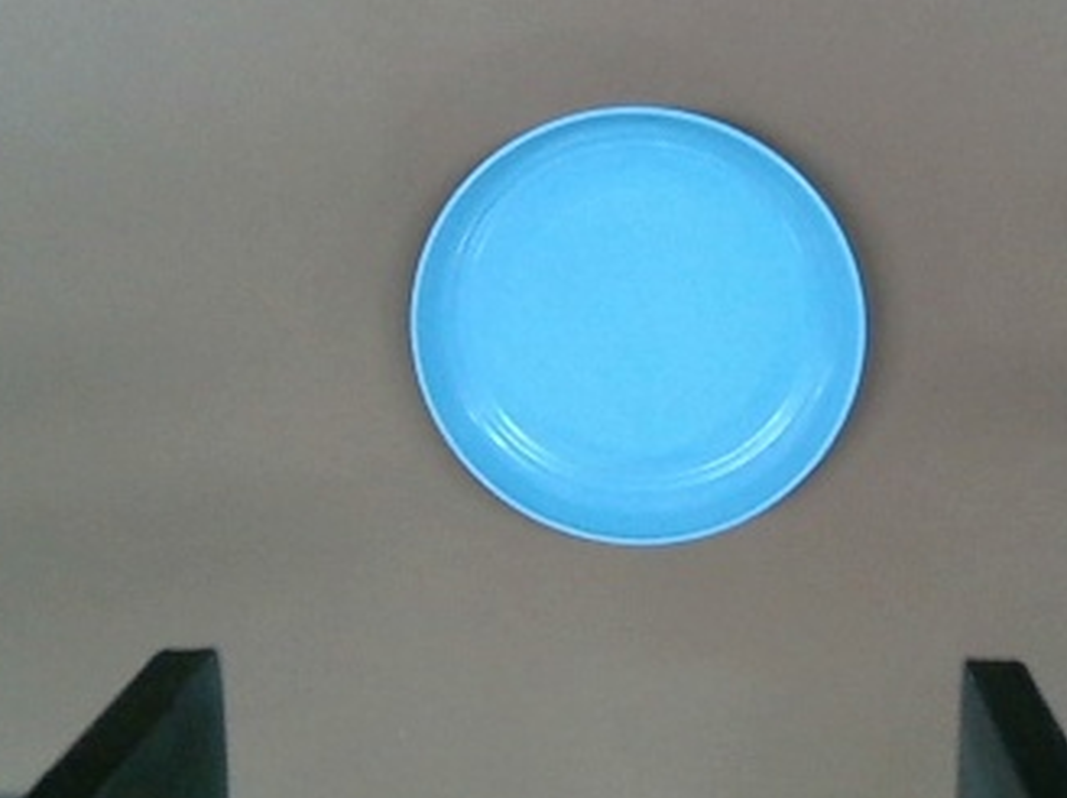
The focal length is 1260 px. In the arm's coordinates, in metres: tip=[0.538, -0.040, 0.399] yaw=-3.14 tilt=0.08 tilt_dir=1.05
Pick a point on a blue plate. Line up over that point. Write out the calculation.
Blue plate: at (637, 300)
Going straight down, the gripper lands at: (687, 202)
Offset right in the picture ≈ -0.023 m
Offset up in the picture ≈ -0.044 m
Picture right, in the arm's axes = (cos(yaw), sin(yaw)) = (cos(-3.14), sin(-3.14)) = (-1.000, -0.002)
Picture up, in the arm's axes = (-sin(yaw), cos(yaw)) = (0.002, -1.000)
Move = offset right × picture right + offset up × picture up = -0.023 × (-1.000, -0.002) + (-0.044) × (0.002, -1.000) = (0.023, 0.044) m
Goal = tip + move = (0.538, -0.040) + (0.023, 0.044) = (0.561, 0.004) m
Length of the move = √(0.023² + 0.044²) = 0.050 m
Already lined up (within 0.02 m)? 0.050 ≥ 0.02, so no
